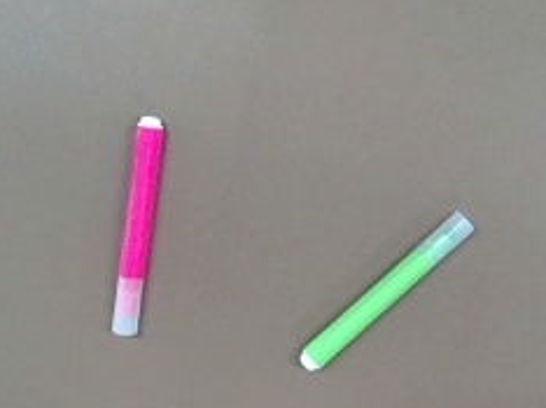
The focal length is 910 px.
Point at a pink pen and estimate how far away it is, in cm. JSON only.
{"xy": [150, 129], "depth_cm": 53.7}
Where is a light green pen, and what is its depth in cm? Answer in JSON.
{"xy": [456, 231], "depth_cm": 54.5}
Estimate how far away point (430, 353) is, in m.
0.561
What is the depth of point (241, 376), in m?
0.564
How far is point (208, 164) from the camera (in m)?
0.548
